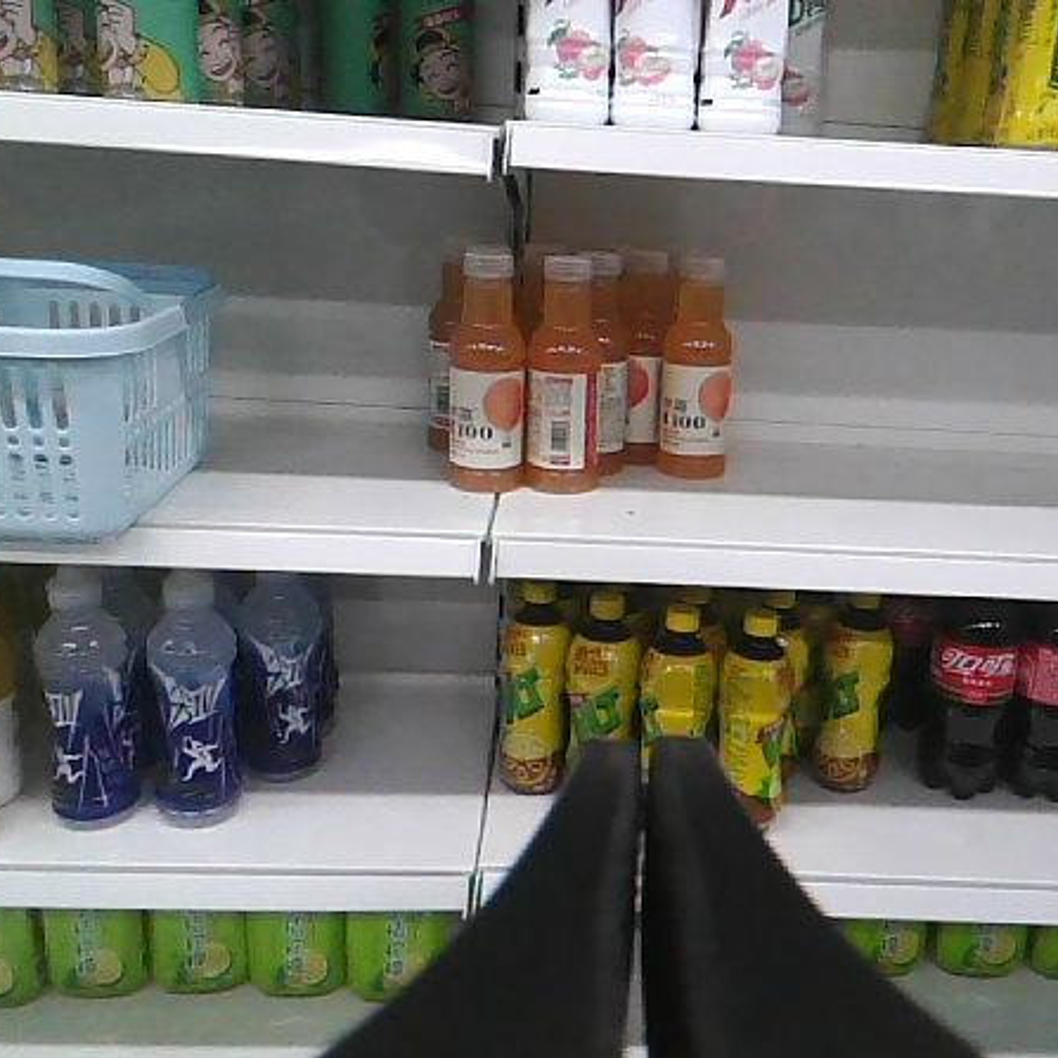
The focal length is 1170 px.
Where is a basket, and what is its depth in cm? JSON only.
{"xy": [46, 377], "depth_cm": 77.8}
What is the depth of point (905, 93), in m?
1.135
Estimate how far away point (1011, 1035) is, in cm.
120.3
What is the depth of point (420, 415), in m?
1.214
